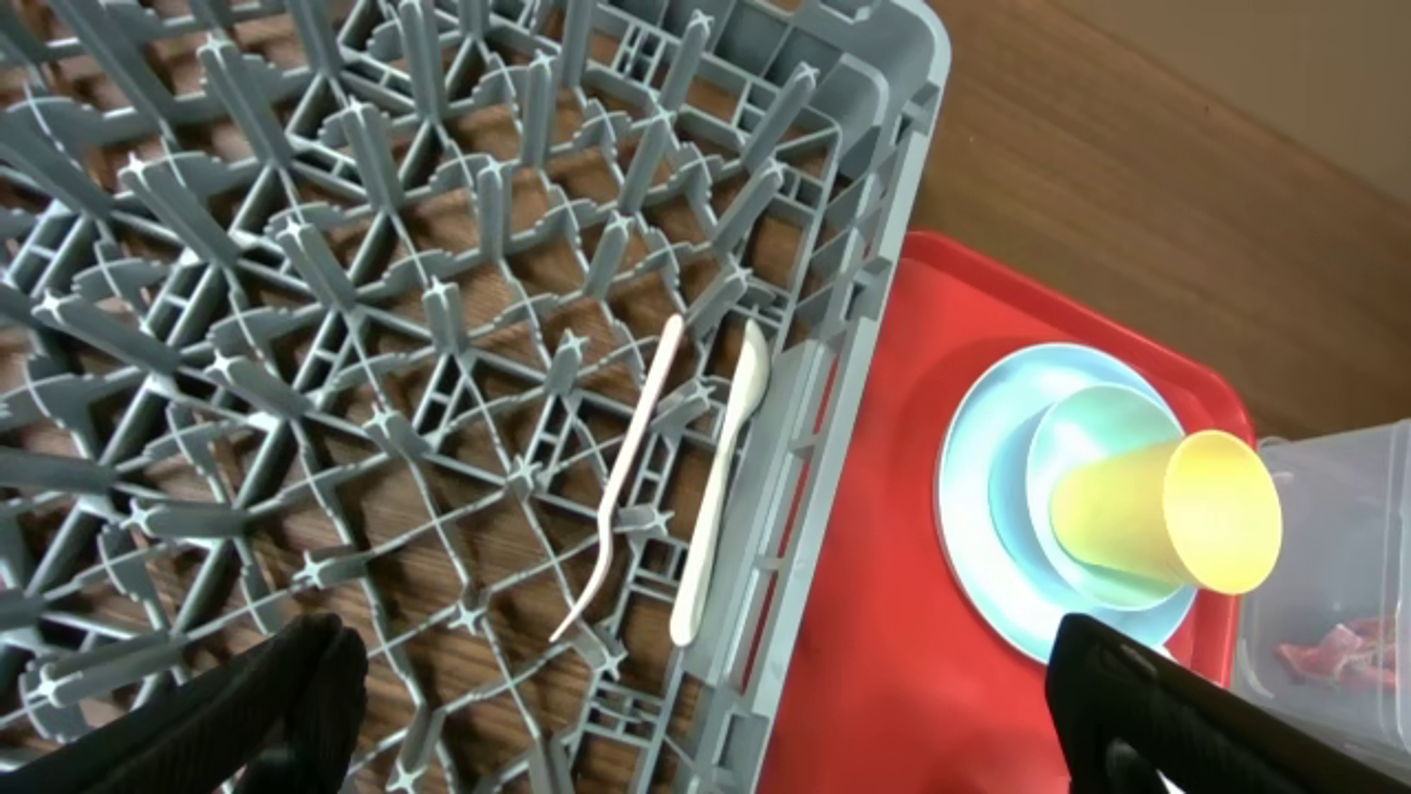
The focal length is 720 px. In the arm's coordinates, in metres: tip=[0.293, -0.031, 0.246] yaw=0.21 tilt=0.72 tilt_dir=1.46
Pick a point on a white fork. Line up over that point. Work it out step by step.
White fork: at (620, 473)
Where the gripper would land: (556, 582)
Gap right in the image ≈ 0.025 m
Gap up in the image ≈ 0.050 m
Image right, in the arm's axes = (cos(yaw), sin(yaw)) = (cos(0.21), sin(0.21)) = (0.978, 0.208)
Image up, in the arm's axes = (-sin(yaw), cos(yaw)) = (-0.208, 0.978)
Move = gap right * image right + gap up * image up = 0.025 * (0.978, 0.208) + 0.050 * (-0.208, 0.978) = (0.014, 0.054) m
New position = tip + move = (0.293, -0.031) + (0.014, 0.054) = (0.307, 0.023) m
Distance to move = sqrt(0.014^2 + 0.054^2) = 0.056 m
Lined up to begin with (within 0.02 m)? 0.056 >= 0.02, so no
